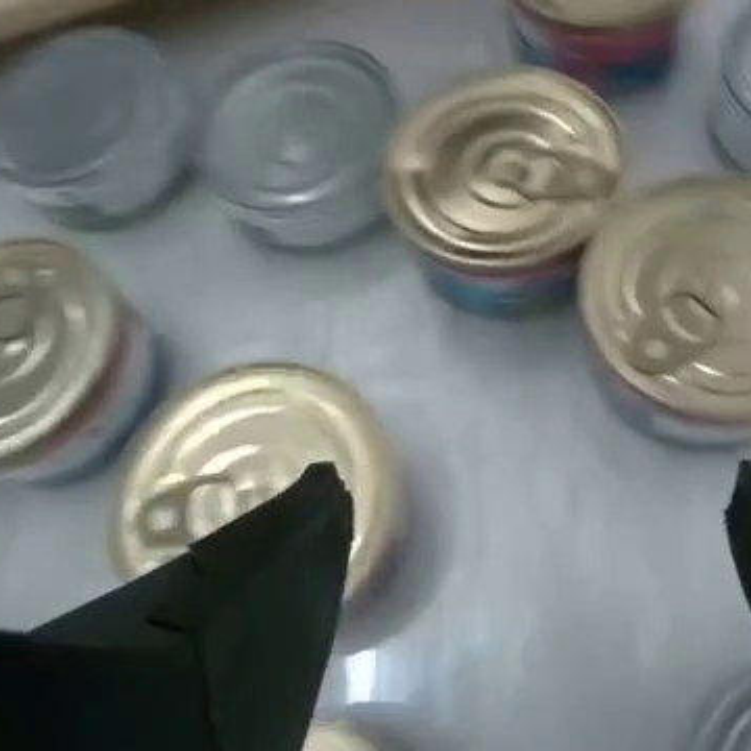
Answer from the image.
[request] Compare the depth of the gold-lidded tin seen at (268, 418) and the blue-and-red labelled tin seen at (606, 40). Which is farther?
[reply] The blue-and-red labelled tin, I'd say.
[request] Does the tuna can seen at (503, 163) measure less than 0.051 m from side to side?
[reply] no
